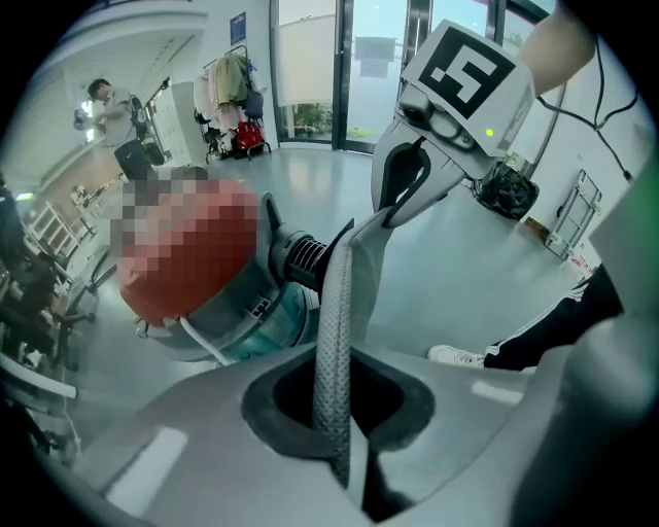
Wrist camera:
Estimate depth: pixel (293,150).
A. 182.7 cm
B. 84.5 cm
A.

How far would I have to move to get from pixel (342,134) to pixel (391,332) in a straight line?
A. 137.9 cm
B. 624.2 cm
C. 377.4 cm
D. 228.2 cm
D.

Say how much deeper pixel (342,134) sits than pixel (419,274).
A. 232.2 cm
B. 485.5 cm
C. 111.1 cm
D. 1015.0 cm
C.

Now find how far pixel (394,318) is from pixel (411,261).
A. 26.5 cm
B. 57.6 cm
A.

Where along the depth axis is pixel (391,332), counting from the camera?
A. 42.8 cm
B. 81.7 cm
A.

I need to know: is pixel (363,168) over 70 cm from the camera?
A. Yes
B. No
A.

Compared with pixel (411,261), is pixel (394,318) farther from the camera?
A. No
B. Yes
A.

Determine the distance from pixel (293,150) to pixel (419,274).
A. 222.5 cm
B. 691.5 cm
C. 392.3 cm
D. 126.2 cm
A.

